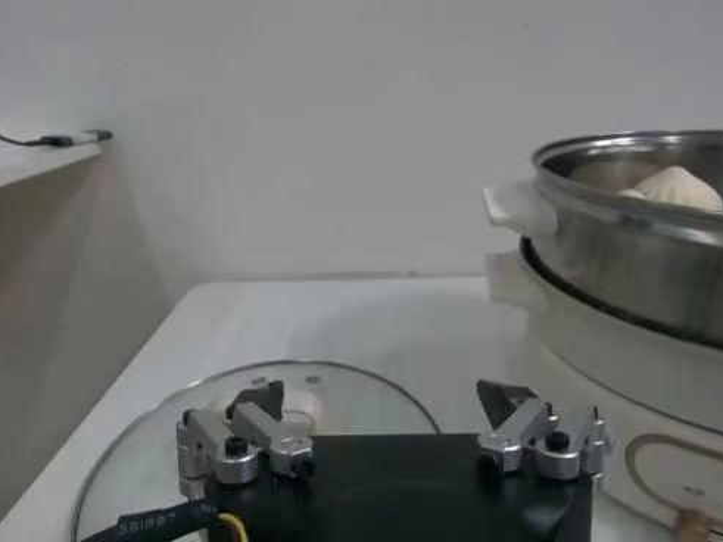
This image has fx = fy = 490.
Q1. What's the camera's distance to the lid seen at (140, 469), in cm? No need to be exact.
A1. ~39 centimetres

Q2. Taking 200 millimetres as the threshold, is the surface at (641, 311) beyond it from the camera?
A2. Yes

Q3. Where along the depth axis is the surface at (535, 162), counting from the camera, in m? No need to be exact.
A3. ~0.36 metres

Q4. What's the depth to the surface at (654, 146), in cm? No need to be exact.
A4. ~44 centimetres

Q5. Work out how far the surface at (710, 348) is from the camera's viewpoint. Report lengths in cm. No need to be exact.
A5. ~25 centimetres

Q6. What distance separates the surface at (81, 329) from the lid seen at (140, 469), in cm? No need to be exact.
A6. ~47 centimetres

